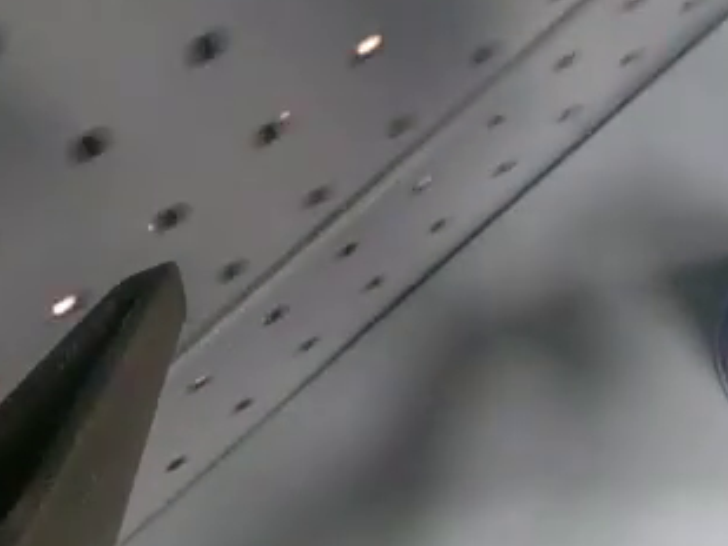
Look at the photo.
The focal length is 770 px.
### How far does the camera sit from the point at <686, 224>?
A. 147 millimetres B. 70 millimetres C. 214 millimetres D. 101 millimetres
C

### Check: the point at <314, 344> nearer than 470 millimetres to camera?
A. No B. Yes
B

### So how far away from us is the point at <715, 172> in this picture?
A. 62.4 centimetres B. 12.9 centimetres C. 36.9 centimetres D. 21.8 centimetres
D

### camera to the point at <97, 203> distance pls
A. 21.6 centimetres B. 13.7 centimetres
B

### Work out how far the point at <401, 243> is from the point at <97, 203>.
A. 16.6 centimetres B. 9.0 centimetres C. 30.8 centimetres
B

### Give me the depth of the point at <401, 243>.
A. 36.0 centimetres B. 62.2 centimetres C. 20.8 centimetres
C

